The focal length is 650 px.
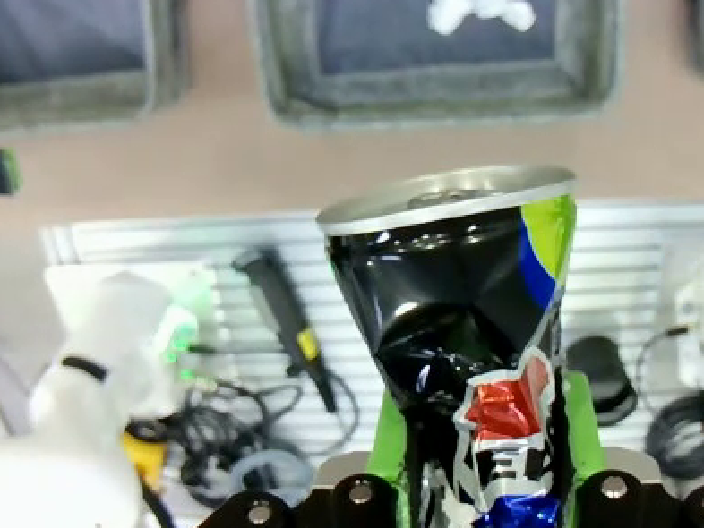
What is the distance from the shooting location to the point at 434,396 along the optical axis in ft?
0.38

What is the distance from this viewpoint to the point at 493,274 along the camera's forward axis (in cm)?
11.1

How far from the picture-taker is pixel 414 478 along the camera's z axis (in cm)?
11.8

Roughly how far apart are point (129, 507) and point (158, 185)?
0.32m

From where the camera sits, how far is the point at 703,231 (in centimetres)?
74.7

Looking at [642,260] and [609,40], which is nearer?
[609,40]

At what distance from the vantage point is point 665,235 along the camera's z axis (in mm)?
755

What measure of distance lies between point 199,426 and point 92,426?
1.105ft

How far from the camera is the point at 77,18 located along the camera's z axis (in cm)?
55.9

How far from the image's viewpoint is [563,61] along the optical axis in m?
0.53

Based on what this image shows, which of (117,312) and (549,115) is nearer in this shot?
(549,115)

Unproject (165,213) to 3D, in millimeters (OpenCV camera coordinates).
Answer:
(-191, -50, 652)

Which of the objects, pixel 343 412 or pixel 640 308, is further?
pixel 343 412

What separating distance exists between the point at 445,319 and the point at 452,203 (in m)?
0.02

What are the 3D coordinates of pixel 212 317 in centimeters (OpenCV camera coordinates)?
(-18.8, 7.2, 86.6)

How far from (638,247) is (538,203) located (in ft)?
2.41

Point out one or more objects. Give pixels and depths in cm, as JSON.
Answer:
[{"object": "crushed dark can", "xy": [466, 342], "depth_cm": 11.3}]

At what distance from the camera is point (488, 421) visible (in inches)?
4.50
